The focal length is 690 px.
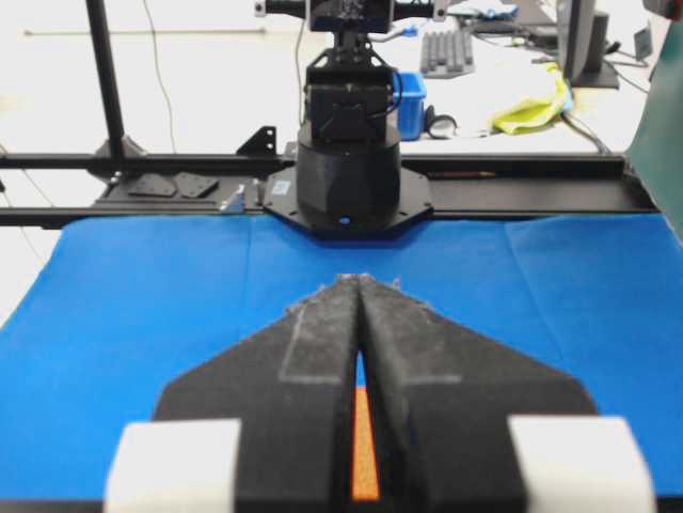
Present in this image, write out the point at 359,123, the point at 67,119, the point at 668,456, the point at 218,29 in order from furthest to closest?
the point at 218,29 > the point at 67,119 > the point at 359,123 > the point at 668,456

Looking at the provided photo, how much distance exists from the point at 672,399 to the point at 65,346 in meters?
0.472

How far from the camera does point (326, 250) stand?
2.230ft

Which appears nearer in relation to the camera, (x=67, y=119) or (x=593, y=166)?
(x=593, y=166)

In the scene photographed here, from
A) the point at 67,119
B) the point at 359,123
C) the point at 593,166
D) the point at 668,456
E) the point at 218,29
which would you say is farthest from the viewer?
the point at 218,29

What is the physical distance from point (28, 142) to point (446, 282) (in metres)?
0.698

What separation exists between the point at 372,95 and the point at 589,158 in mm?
346

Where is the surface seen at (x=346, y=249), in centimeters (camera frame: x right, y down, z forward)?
(0.9, -1.7, 68.2)

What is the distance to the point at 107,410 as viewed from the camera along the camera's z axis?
0.502 meters

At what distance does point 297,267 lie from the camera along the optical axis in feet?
2.158

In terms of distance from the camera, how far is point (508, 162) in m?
0.821

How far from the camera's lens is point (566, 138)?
976mm

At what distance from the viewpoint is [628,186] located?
31.44 inches

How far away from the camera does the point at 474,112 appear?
1.039 m

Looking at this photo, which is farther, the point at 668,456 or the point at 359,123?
the point at 359,123

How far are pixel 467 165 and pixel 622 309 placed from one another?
0.960 feet

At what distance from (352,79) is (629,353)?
320 mm

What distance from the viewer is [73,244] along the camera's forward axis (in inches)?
27.60

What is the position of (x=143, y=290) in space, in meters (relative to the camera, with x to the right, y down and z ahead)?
(-0.176, 0.021, 0.631)

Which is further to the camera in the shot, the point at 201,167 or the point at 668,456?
the point at 201,167

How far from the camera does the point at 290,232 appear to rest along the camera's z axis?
2.324 ft

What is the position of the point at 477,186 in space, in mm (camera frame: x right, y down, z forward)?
(162, -92, 800)

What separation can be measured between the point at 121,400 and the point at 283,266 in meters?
0.208
